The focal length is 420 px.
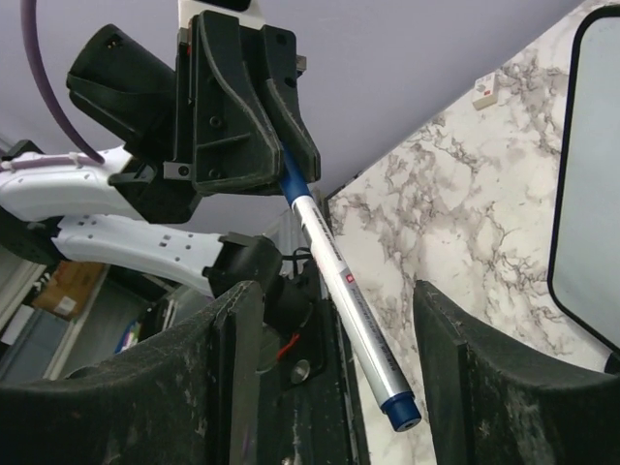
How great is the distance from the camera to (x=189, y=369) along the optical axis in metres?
0.089

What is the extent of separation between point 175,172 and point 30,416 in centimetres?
21.8

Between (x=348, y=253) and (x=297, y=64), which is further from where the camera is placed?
(x=348, y=253)

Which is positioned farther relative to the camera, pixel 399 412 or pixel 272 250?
pixel 272 250

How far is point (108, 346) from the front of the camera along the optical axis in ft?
7.639

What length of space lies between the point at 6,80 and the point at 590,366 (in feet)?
2.668

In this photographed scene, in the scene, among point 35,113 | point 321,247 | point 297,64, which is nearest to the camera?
point 321,247

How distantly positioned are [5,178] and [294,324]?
0.351 metres

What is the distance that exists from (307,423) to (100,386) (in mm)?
438

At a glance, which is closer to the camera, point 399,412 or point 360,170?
point 399,412

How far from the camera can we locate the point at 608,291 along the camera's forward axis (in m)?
0.256

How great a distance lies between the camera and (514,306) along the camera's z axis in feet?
1.185

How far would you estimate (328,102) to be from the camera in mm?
690

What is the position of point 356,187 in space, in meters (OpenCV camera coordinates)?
(0.077, -0.075, 0.695)

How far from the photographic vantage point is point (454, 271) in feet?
1.430

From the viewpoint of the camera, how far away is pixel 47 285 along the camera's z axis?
2.166m

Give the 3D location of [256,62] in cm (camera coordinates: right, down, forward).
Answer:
(-3.2, -10.3, 25.8)

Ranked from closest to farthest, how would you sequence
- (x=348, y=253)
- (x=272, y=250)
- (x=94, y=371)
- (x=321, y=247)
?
(x=94, y=371) → (x=321, y=247) → (x=272, y=250) → (x=348, y=253)

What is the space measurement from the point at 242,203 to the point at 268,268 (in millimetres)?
321

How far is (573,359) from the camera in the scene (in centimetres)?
29.8

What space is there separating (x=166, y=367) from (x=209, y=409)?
0.024 m

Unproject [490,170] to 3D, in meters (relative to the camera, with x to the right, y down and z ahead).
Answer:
(0.218, -0.076, 0.489)

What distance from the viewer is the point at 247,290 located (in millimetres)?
130
